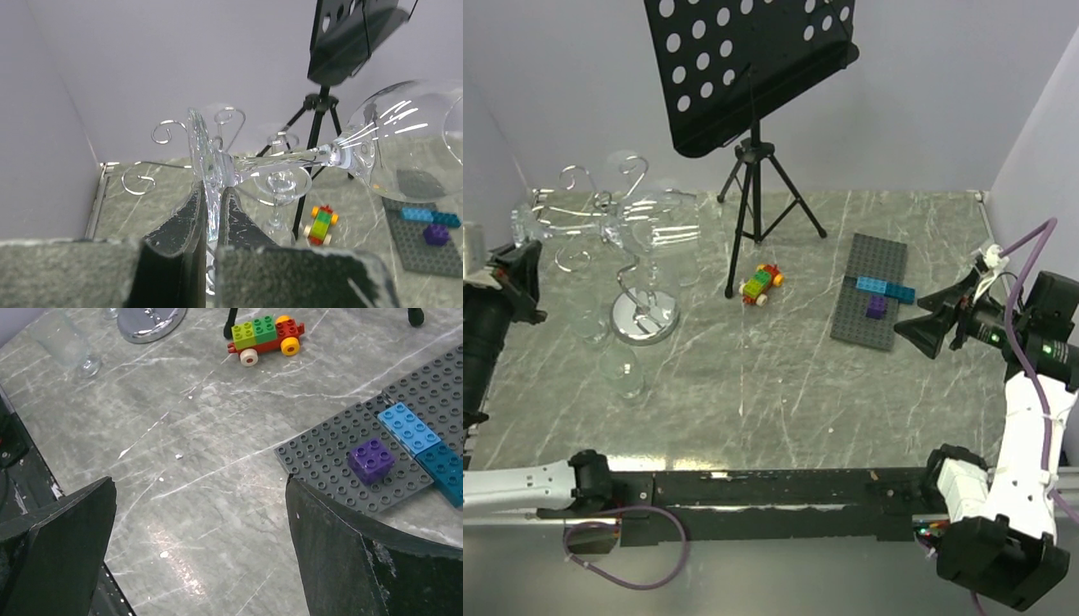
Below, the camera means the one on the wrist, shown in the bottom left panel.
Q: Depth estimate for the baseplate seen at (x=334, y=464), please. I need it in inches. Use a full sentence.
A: From the viewpoint of this photo, the baseplate seen at (x=334, y=464) is 14.9 inches away.
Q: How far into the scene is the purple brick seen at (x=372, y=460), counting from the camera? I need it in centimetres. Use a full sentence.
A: The purple brick seen at (x=372, y=460) sits 32.9 centimetres from the camera.
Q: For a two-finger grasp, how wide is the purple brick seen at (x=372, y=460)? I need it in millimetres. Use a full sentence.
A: The real-world width of the purple brick seen at (x=372, y=460) is close to 42 millimetres.
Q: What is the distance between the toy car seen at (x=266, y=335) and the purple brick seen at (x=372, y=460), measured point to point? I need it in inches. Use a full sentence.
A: The toy car seen at (x=266, y=335) and the purple brick seen at (x=372, y=460) are 9.5 inches apart.
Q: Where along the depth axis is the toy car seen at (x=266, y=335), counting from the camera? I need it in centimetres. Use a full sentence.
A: From the lens, the toy car seen at (x=266, y=335) is about 46.8 centimetres away.
